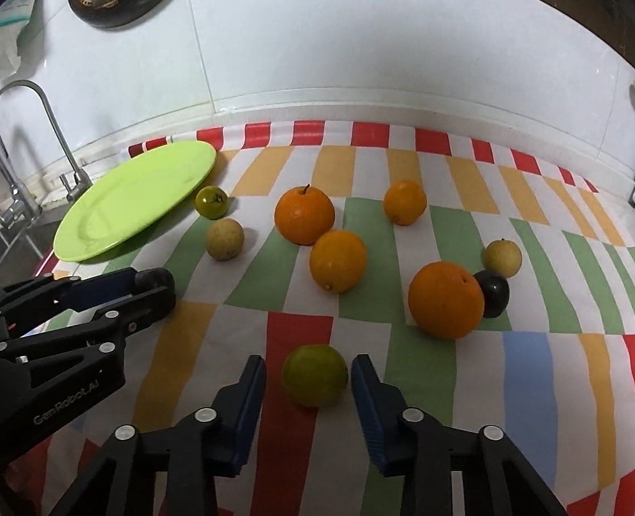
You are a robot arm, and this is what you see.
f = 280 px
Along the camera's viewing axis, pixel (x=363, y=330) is 5.6 inches out.
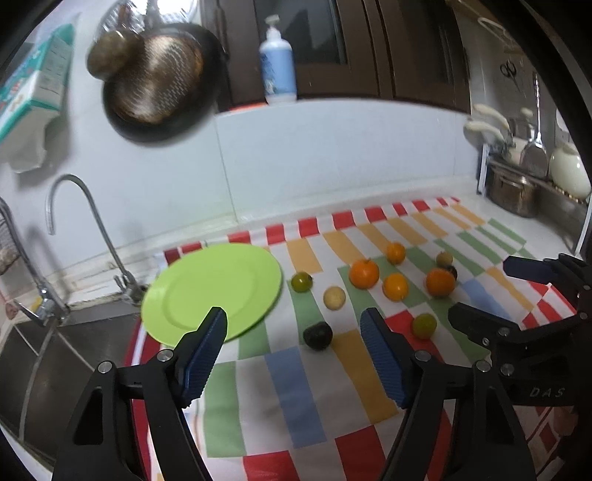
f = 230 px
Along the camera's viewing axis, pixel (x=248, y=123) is 13.4 inches out.
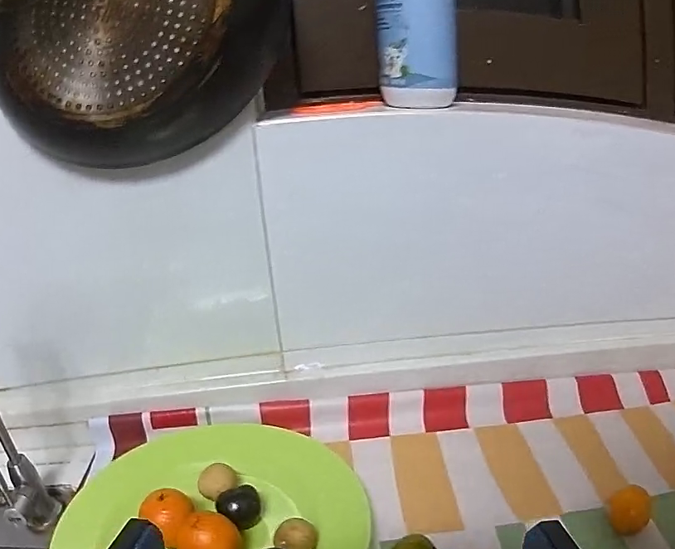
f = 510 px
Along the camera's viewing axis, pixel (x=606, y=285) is 16.4 inches out.
